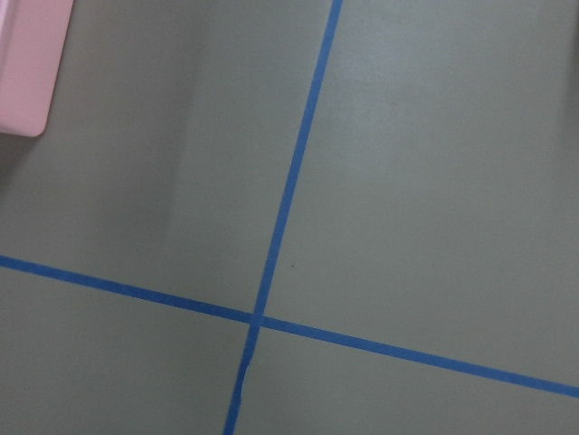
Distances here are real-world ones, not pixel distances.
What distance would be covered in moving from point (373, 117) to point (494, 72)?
0.137 metres

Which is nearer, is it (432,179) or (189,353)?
(189,353)

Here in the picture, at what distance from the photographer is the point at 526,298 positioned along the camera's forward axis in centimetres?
41.1

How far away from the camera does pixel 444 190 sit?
1.366 feet

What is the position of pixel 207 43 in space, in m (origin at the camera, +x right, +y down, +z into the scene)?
(-0.083, -0.172, 0.416)

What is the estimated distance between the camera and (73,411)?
37.6 centimetres

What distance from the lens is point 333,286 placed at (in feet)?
1.315

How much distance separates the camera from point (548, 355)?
16.03 inches

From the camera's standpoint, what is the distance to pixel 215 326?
39.1 centimetres

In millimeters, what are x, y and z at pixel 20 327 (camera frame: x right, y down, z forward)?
(-247, 102, 380)

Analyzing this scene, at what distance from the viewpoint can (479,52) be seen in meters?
0.432

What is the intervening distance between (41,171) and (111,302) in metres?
0.140

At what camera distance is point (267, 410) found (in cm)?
38.6

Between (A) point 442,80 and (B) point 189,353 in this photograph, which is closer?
(B) point 189,353

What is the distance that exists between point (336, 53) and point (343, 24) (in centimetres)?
3.2

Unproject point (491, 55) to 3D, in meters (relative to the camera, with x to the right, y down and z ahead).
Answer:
(0.208, -0.166, 0.433)

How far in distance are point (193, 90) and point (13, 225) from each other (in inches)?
8.29

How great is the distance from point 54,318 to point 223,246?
0.544 ft

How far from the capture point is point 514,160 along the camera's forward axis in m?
0.424

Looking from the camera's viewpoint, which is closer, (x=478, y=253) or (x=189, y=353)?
(x=189, y=353)

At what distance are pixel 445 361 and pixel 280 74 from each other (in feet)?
1.055
